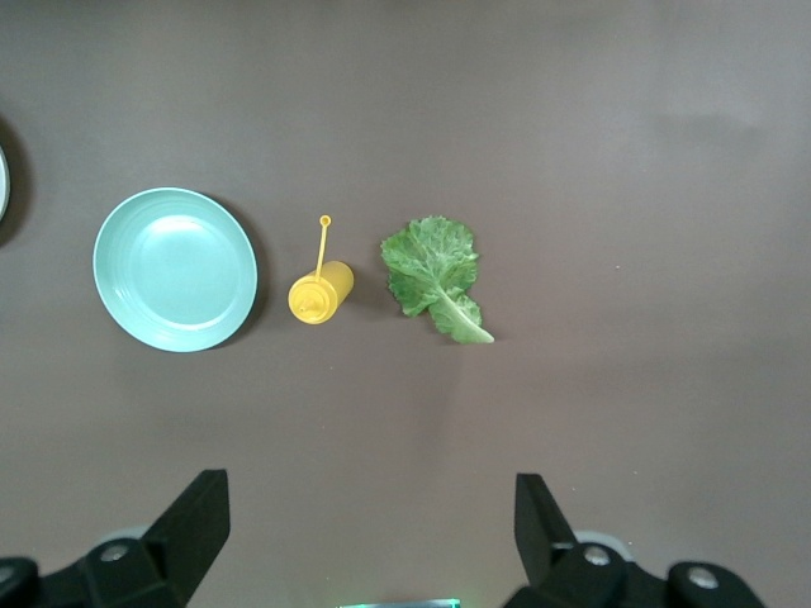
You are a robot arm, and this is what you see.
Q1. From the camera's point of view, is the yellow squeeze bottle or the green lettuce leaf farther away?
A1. The green lettuce leaf lies farther out.

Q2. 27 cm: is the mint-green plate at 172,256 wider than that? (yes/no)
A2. no

